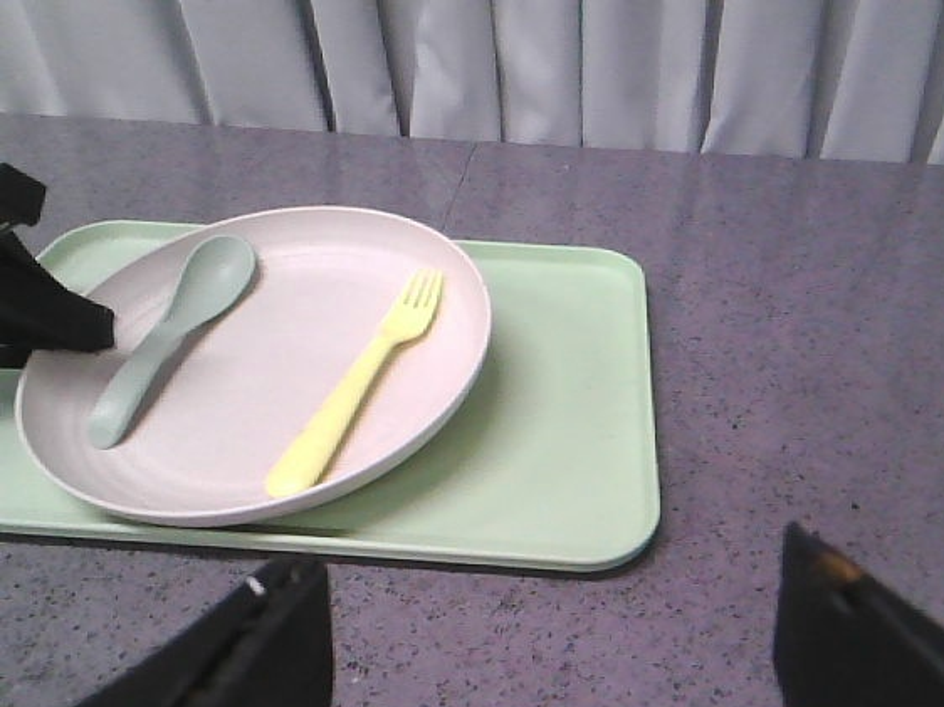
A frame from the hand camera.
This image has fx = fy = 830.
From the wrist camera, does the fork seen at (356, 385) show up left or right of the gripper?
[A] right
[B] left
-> [B] left
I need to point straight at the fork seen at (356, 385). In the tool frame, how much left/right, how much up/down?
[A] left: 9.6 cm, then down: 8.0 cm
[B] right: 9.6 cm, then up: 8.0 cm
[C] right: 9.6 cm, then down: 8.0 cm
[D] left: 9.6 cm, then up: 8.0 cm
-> [A] left: 9.6 cm, then down: 8.0 cm
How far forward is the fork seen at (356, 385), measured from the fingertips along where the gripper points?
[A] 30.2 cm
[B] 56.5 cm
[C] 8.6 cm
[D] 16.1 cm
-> [A] 30.2 cm
